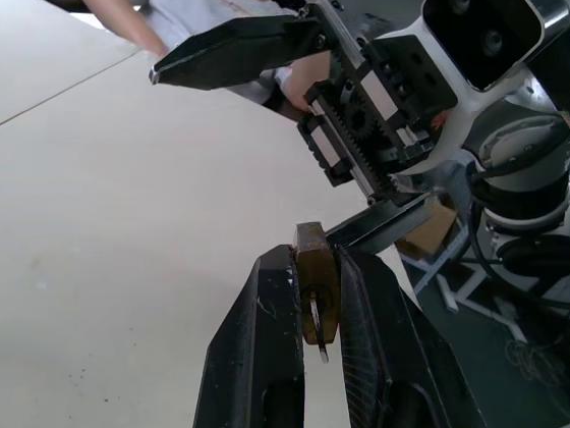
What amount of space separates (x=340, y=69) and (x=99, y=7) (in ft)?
2.606

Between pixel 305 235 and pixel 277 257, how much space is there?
0.019 meters

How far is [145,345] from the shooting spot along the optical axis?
0.211 meters

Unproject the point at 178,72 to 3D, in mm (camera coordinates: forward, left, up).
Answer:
(135, 36, 47)

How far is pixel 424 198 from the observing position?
157mm

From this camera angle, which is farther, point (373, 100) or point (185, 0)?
point (185, 0)

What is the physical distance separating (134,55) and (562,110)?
0.583m

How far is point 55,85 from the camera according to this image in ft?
1.325

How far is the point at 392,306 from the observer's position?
0.071 meters

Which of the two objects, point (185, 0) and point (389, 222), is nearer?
point (389, 222)

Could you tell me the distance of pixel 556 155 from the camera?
0.773ft

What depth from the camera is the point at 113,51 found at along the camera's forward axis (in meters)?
0.549

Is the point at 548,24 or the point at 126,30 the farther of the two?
the point at 126,30

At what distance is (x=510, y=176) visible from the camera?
0.253 metres

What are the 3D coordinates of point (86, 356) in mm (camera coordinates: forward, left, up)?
(194, 99, -71)

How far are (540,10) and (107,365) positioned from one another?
8.80 inches

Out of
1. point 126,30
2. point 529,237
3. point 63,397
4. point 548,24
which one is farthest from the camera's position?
point 126,30

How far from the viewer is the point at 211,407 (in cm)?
5.8

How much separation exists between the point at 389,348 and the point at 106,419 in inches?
6.59

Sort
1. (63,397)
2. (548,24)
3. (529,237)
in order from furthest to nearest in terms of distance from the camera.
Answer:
(529,237)
(63,397)
(548,24)

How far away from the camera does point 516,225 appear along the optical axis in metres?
0.282

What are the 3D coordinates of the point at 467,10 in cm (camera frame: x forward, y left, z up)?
(12.9, -5.8, 6.5)

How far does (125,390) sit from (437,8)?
20.8 cm
